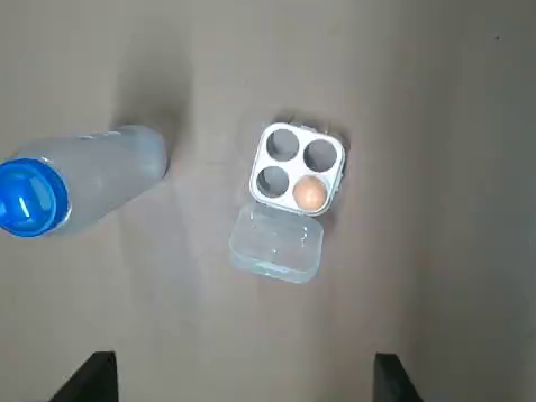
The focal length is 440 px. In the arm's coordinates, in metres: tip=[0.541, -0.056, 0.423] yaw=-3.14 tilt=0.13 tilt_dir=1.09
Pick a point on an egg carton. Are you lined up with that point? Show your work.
Egg carton: at (293, 153)
Where the gripper would land: (289, 183)
Offset right in the picture ≈ 0.006 m
Offset up in the picture ≈ 0.037 m
Picture right, in the arm's axes = (cos(yaw), sin(yaw)) = (cos(-3.14), sin(-3.14)) = (-1.000, -0.002)
Picture up, in the arm's axes = (-sin(yaw), cos(yaw)) = (0.002, -1.000)
Move = offset right × picture right + offset up × picture up = 0.006 × (-1.000, -0.002) + 0.037 × (0.002, -1.000) = (-0.006, -0.037) m
Target = tip + move = (0.541, -0.056) + (-0.006, -0.037) = (0.535, -0.093) m
Distance to move = √((-0.006)² + (-0.037)²) = 0.037 m
Lined up (within 0.02 m)? 0.037 ≥ 0.02, so no
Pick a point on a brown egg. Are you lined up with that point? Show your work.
Brown egg: at (310, 192)
Where the gripper would land: (289, 183)
Offset right in the picture ≈ 0.026 m
Offset up in the picture ≈ -0.007 m
Picture right, in the arm's axes = (cos(yaw), sin(yaw)) = (cos(-3.14), sin(-3.14)) = (-1.000, -0.002)
Picture up, in the arm's axes = (-sin(yaw), cos(yaw)) = (0.002, -1.000)
Move = offset right × picture right + offset up × picture up = 0.026 × (-1.000, -0.002) + (-0.007) × (0.002, -1.000) = (-0.026, 0.007) m
Target = tip + move = (0.541, -0.056) + (-0.026, 0.007) = (0.515, -0.049) m
Distance to move = √((-0.026)² + 0.007²) = 0.027 m
Lined up (within 0.02 m)? 0.027 ≥ 0.02, so no
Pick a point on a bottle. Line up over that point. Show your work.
Bottle: at (58, 184)
Where the gripper would land: (289, 183)
Offset right in the picture ≈ -0.177 m
Offset up in the picture ≈ 0.031 m
Picture right, in the arm's axes = (cos(yaw), sin(yaw)) = (cos(-3.14), sin(-3.14)) = (-1.000, -0.002)
Picture up, in the arm's axes = (-sin(yaw), cos(yaw)) = (0.002, -1.000)
Move = offset right × picture right + offset up × picture up = -0.177 × (-1.000, -0.002) + 0.031 × (0.002, -1.000) = (0.177, -0.031) m
Target = tip + move = (0.541, -0.056) + (0.177, -0.031) = (0.718, -0.087) m
Distance to move = √(0.177² + (-0.031)²) = 0.180 m
Lined up before the move (within 0.02 m)? 0.180 ≥ 0.02, so no
